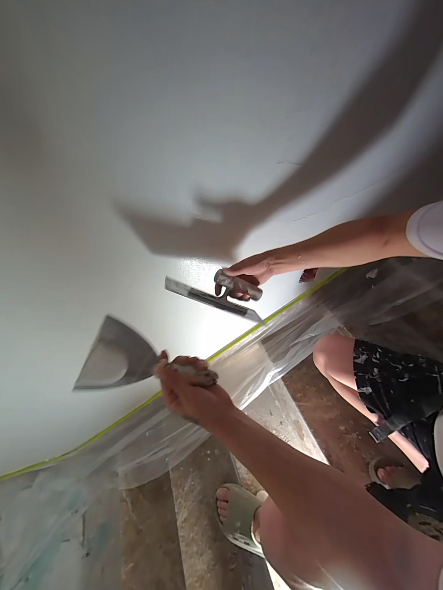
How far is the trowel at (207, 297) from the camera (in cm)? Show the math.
Edge pixels: (164, 283), (260, 317)
Real size: about 23.1 cm
Size in pixels = sqrt((260 - 164)^2 + (317 - 283)^2) = 102 px
Focal length: about 210 px
Distance = focal length * real size / size in pixels = 210 * 23.1 / 102 = 47.6 cm
